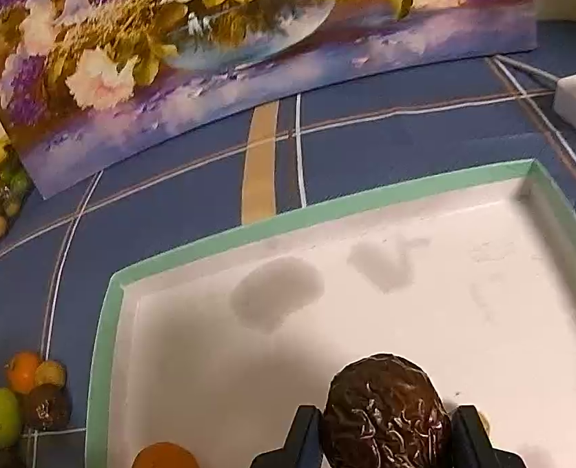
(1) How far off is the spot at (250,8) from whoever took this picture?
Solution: It's roughly 359 millimeters from the lens.
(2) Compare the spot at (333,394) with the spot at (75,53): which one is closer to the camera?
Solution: The spot at (333,394), I think.
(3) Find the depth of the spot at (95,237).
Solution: It's about 369 millimeters away.
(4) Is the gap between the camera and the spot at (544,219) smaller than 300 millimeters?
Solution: Yes
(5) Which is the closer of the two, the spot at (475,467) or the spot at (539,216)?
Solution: That's the spot at (475,467).
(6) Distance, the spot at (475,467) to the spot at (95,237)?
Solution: approx 373 millimeters
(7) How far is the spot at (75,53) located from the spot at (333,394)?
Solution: It's about 433 millimeters.
